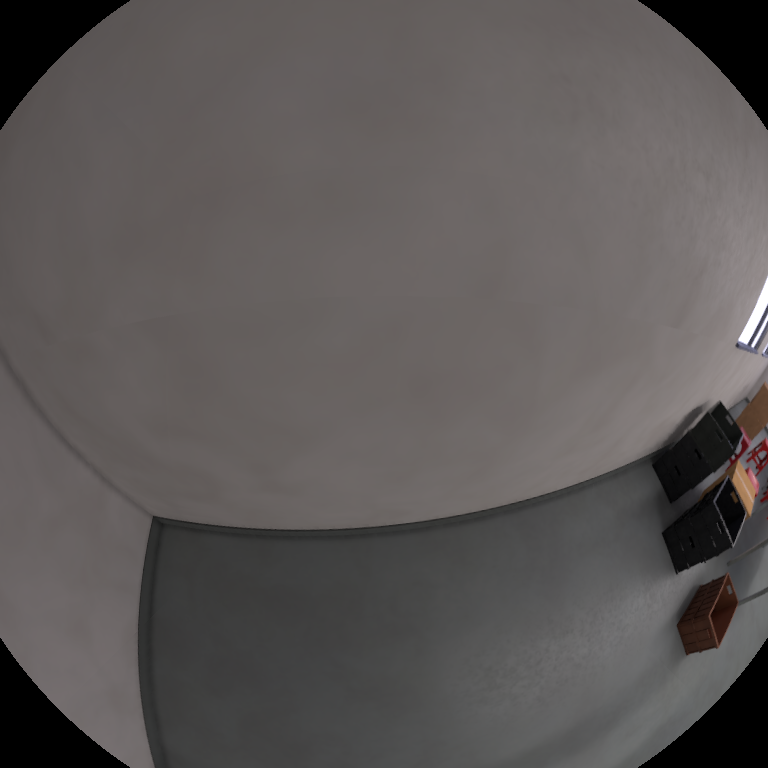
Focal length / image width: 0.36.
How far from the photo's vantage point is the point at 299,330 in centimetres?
45.7

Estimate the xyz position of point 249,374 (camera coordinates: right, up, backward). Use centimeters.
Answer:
(-26.8, 1.9, -50.8)

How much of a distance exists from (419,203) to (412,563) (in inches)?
56.88

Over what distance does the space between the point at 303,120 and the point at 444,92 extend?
0.618 ft

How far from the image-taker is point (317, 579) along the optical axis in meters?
1.099

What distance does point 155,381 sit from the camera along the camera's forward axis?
47.8 cm

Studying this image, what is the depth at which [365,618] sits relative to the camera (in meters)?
0.972

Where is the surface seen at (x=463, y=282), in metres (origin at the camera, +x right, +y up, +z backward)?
(0.133, 0.169, -0.429)

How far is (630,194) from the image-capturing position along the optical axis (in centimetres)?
29.3

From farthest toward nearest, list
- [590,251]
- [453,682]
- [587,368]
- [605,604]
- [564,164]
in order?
1. [605,604]
2. [453,682]
3. [587,368]
4. [590,251]
5. [564,164]

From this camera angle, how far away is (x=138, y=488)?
2.775ft

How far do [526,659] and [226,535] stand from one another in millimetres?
1719

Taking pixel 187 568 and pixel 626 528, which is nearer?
pixel 187 568

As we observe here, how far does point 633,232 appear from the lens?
0.350 m

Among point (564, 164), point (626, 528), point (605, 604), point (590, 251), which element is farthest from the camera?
point (626, 528)

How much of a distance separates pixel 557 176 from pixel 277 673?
1.877m

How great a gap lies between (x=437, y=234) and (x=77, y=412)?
3.679 ft

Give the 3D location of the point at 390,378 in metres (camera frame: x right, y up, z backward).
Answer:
(0.013, 0.011, -0.563)

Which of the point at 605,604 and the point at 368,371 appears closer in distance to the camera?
the point at 368,371

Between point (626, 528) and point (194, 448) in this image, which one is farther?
point (626, 528)

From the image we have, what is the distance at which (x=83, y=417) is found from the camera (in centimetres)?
51.2

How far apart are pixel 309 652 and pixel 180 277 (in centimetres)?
148.3

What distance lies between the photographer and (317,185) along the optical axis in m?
0.298
